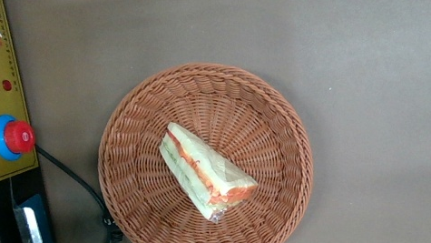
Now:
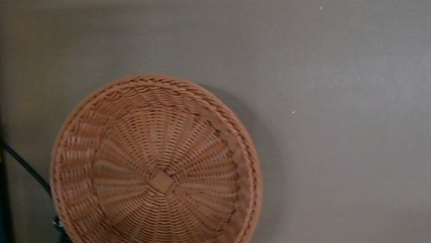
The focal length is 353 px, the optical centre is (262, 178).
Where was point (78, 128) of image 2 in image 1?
[123, 124]
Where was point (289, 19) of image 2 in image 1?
out of view
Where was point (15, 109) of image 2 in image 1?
[47, 111]
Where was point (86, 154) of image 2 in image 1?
[129, 149]
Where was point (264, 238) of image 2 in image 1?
[309, 213]
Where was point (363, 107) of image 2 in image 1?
[395, 78]
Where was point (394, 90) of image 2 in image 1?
[423, 59]
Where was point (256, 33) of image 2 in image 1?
[289, 13]
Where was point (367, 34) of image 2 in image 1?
[396, 7]
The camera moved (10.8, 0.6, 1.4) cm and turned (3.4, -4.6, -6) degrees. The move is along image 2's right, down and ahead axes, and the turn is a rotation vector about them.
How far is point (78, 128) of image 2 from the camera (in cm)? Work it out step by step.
Match in image 1: (123, 124)
Lens distortion: small
Corrected for the turn = (123, 124) rotated by (-3.4, 4.6, 6) degrees = (161, 134)
Shift in x = 161 − 78 = 83 px
Pixels from centre = 161 − 262 = -101 px
Depth = (focal length × move right − pixels from centre × move ahead) ÷ shift = (353 × 10.8 − (-101) × 1.4) ÷ 83 = (3812.4 − (-141.4)) ÷ 83 = 3953.8 ÷ 83 = 47.6 cm
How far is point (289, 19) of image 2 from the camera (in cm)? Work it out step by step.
Match in image 1: out of view, so can't triangulate
Depth ≈ 47.5 cm
